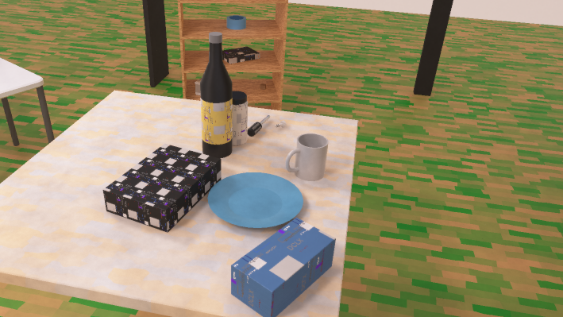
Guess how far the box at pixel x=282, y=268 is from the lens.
about 78.2 centimetres
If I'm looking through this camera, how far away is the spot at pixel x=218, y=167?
about 109.1 centimetres
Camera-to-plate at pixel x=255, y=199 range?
about 105.1 centimetres
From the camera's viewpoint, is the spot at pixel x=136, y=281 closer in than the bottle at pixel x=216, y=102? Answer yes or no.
yes
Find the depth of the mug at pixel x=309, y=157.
about 110.4 centimetres
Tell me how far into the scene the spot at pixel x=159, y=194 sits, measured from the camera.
about 95.9 centimetres
